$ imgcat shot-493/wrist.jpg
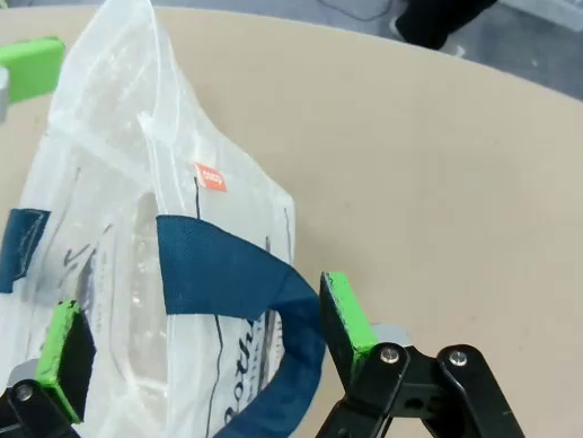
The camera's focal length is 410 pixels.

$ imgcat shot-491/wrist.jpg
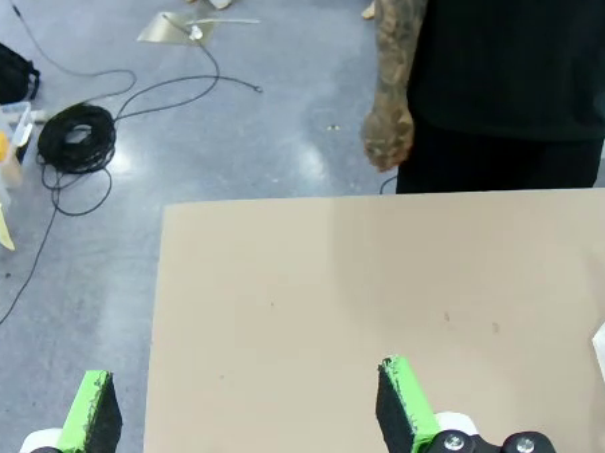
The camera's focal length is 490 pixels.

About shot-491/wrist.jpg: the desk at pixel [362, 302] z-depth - 52.7 centimetres
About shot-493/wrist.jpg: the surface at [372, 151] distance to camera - 46.0 centimetres
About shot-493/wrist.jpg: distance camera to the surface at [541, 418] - 40.2 centimetres
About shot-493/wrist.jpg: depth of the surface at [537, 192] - 43.1 centimetres
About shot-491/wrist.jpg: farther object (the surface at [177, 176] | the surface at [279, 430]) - the surface at [177, 176]
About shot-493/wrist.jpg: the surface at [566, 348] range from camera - 40.7 centimetres
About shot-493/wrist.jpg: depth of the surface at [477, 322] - 42.7 centimetres
